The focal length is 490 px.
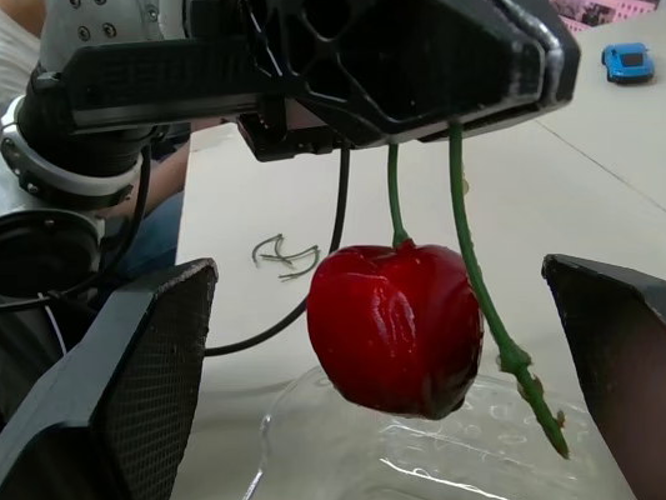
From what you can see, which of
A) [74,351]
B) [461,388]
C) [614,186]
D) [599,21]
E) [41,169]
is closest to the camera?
[74,351]

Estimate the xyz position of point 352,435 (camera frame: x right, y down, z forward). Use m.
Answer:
(0.011, 0.099, 0.265)

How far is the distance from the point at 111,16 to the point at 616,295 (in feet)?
0.64

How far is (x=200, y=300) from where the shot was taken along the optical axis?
90 millimetres

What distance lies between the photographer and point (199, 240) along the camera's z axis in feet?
1.48

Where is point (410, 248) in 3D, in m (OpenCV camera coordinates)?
(0.014, 0.000, 0.088)

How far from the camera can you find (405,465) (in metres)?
0.24

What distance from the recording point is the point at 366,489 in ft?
0.79

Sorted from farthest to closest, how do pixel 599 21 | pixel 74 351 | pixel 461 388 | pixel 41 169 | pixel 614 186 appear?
1. pixel 599 21
2. pixel 614 186
3. pixel 41 169
4. pixel 461 388
5. pixel 74 351

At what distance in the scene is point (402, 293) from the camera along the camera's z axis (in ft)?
0.26

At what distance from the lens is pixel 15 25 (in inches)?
30.74

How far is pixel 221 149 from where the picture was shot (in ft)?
1.98

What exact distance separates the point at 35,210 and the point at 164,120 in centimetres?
15.8

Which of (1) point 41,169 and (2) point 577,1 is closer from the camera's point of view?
(1) point 41,169

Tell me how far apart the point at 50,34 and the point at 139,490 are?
20.7 cm

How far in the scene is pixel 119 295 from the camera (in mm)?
75

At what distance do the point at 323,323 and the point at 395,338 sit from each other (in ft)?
0.05

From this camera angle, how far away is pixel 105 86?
0.11 metres

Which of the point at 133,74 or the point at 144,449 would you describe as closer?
the point at 144,449

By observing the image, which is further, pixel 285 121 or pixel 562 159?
pixel 562 159

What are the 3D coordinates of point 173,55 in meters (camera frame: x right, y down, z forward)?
(-0.036, -0.044, 0.110)

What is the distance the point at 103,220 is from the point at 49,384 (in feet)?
0.76

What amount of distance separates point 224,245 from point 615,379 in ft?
1.27
